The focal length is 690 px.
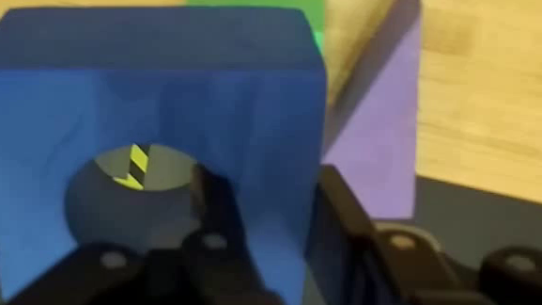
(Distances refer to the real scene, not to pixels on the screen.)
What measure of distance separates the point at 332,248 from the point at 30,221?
2.70 inches

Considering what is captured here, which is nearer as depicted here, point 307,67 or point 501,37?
point 307,67

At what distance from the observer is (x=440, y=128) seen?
0.430 m

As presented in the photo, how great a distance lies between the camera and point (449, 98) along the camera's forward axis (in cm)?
41.3

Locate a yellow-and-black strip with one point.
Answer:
(137, 165)

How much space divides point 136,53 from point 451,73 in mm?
285

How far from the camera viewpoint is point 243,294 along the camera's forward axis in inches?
4.12

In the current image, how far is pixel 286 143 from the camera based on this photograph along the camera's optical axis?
15.3 centimetres

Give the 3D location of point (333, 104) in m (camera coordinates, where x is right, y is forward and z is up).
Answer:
(0.035, 0.413, 0.028)

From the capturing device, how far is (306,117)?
15.0 cm

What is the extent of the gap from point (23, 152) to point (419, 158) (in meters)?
0.335

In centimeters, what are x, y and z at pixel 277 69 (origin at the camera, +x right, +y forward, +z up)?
(0.1, 14.6, 1.7)

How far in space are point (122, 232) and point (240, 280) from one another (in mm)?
64

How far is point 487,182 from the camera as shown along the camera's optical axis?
1.507ft

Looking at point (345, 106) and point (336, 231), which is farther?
point (345, 106)

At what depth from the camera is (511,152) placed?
43.9cm

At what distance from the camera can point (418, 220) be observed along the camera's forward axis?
6.586 feet
